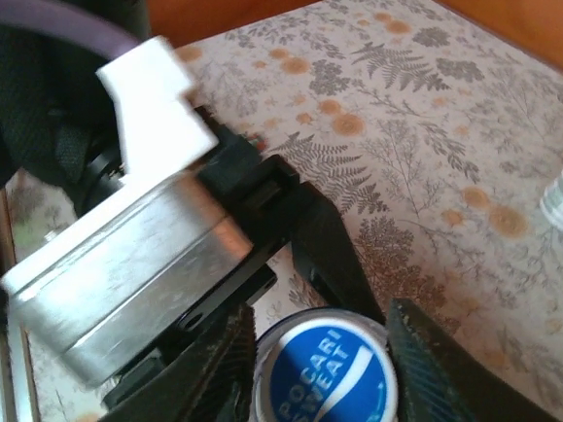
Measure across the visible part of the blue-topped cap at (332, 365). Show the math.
Real size ≈ 3.0 cm
Opposite edges: (256, 365), (392, 365)
Apparent size = 392 - 256 = 136 px
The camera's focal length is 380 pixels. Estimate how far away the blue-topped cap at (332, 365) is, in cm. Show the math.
Distance from the camera = focal length · real size / apparent size = 380 · 3.0 / 136 = 8.4 cm
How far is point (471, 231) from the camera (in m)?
0.379
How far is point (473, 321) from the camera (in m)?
0.323
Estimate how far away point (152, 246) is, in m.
0.073
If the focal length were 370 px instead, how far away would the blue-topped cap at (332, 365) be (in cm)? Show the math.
Distance from the camera = focal length · real size / apparent size = 370 · 3.0 / 136 = 8.2 cm
